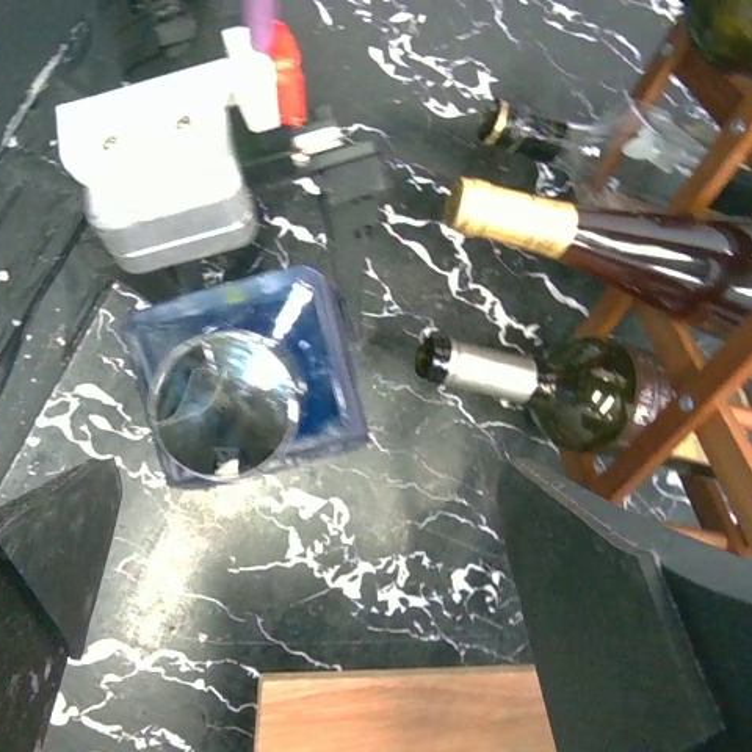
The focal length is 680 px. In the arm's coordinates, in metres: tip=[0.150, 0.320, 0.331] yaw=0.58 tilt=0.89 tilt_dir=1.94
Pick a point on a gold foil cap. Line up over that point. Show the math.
Gold foil cap: pixel (492, 212)
Spot straight below the gripper: (187, 407)
Offset right in the picture ≈ 0.142 m
Offset up in the picture ≈ 0.103 m
Picture right, in the arm's axes = (cos(yaw), sin(yaw)) = (cos(0.58), sin(0.58)) = (0.836, 0.548)
Picture up, in the arm's axes = (-sin(yaw), cos(yaw)) = (-0.548, 0.836)
Move = offset right · picture right + offset up · picture up = 0.142 · (0.836, 0.548) + 0.103 · (-0.548, 0.836) = (0.062, 0.164) m
Goal = tip + move = (0.150, 0.320) + (0.062, 0.164) = (0.212, 0.484) m
Distance to move = √(0.062² + 0.164²) = 0.175 m
Lined up before the move (within 0.02 m)? 0.175 ≥ 0.02, so no
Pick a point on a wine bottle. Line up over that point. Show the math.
Wine bottle: pixel (594, 390)
Spot straight below the gripper: (187, 407)
Offset right in the picture ≈ 0.235 m
Offset up in the picture ≈ 0.010 m
Picture right, in the arm's axes = (cos(yaw), sin(yaw)) = (cos(0.58), sin(0.58)) = (0.836, 0.548)
Picture up, in the arm's axes = (-sin(yaw), cos(yaw)) = (-0.548, 0.836)
Move = offset right · picture right + offset up · picture up = 0.235 · (0.836, 0.548) + 0.010 · (-0.548, 0.836) = (0.191, 0.137) m
Goal = tip + move = (0.150, 0.320) + (0.191, 0.137) = (0.341, 0.457) m
Distance to move = √(0.191² + 0.137²) = 0.235 m
Lined up before the move (within 0.02 m)? 0.235 ≥ 0.02, so no
